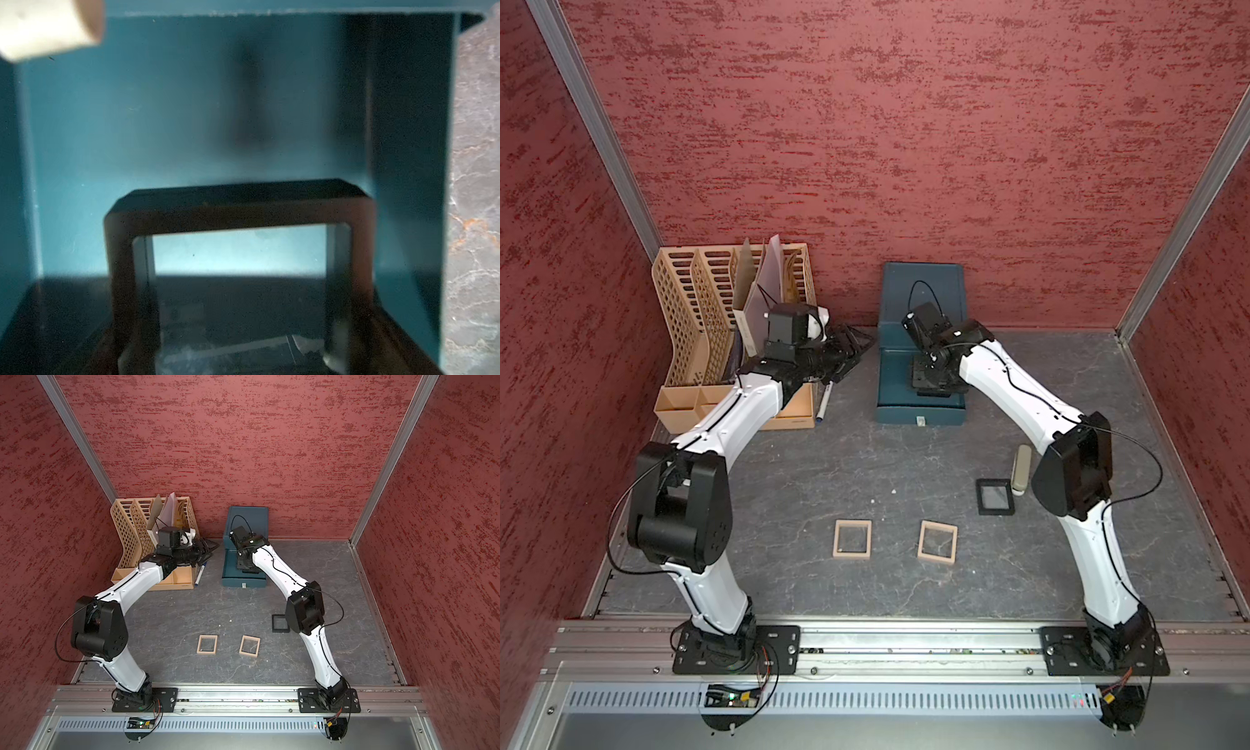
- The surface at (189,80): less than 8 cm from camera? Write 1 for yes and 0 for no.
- 0
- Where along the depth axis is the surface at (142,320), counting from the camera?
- Estimated at 8.2 cm.
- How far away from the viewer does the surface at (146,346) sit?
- That's 8.1 cm.
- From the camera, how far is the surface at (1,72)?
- 13.6 cm or so.
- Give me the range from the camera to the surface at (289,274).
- I'd say 16.3 cm.
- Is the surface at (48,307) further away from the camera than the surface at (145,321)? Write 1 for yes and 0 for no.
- 1
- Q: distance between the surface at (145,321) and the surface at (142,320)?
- ~0.2 cm
